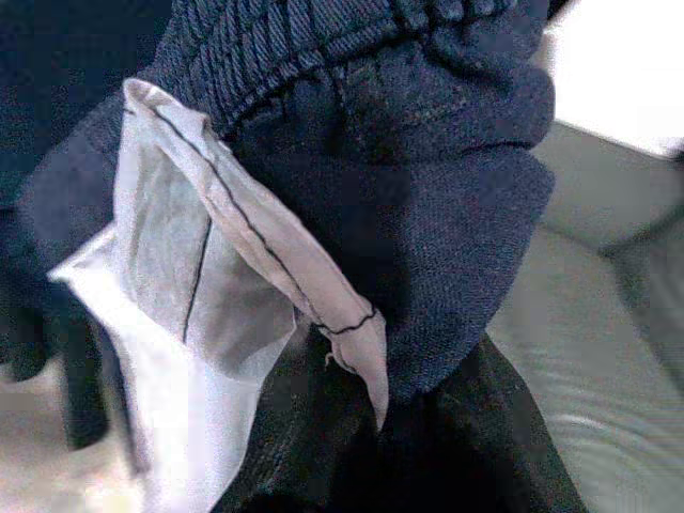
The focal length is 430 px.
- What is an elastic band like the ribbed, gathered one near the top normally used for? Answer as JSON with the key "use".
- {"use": "holding clothing snugly in place on the body"}
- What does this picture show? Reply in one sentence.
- A close-up shows a bunched navy garment with a gathered elastic band and pale fabric with dark stitching hanging from it, with a blurry grey padded surface behind.
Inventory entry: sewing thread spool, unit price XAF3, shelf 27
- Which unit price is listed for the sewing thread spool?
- XAF3 per spool
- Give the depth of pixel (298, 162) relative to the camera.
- I'd say 77 mm.
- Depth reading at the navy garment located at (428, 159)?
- It's roughly 70 mm from the lens.
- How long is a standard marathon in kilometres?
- A standard marathon is 42.195 kilometres long.
